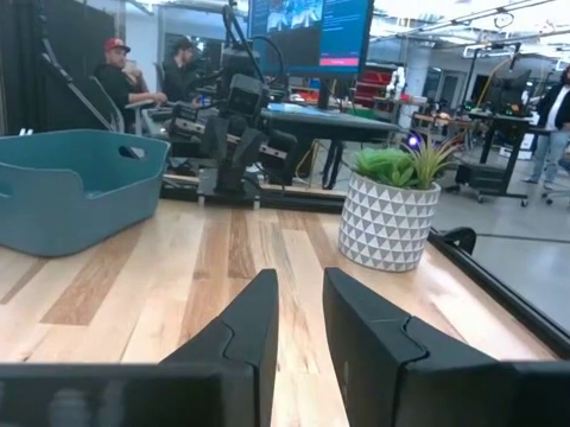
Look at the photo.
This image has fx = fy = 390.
### How much space is there between your fingertips and the teal bin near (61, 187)?
a) 9 centimeters
b) 42 centimeters
c) 19 centimeters
d) 4 centimeters
b) 42 centimeters

